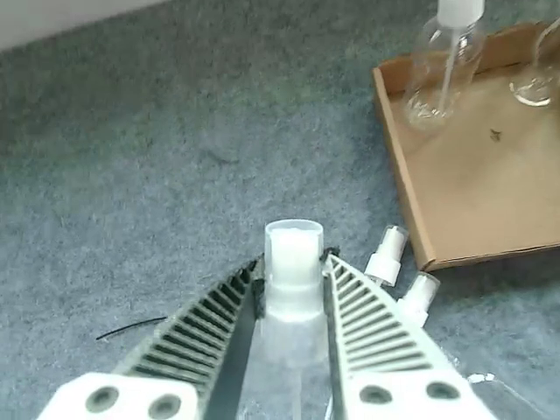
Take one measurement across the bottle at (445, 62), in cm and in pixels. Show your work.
True size ≈ 4.2 cm
Edges: (413, 54), (475, 71)
Size in pixels = √((475 - 413)² + (71 - 54)²) = 64 px
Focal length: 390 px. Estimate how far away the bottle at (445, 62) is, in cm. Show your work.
Distance from the camera = focal length · true size / size in pixels = 390 · 4.2 / 64 = 25.6 cm
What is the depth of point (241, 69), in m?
0.368
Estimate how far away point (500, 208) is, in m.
0.290
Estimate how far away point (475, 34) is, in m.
0.232
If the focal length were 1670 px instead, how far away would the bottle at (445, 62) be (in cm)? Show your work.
Distance from the camera = focal length · true size / size in pixels = 1670 · 4.2 / 64 = 109.6 cm
